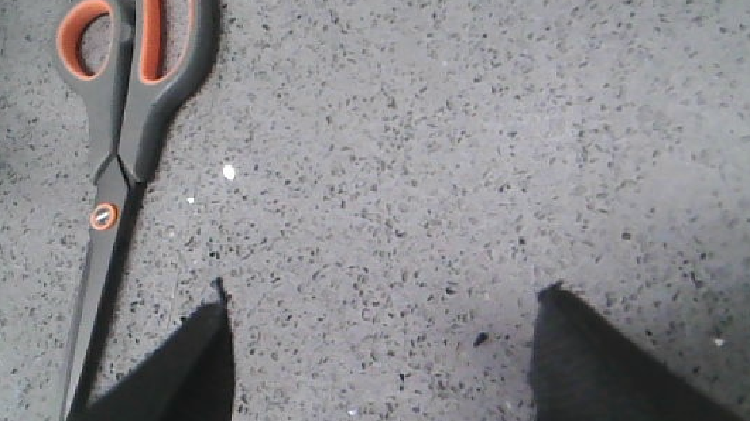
If the end effector travels 23 cm straight along where it's pointed, does it stop short of the scissors? Yes or no? No
side-to-side offset of the scissors from fingertips
Report lengths in cm. left 10.1
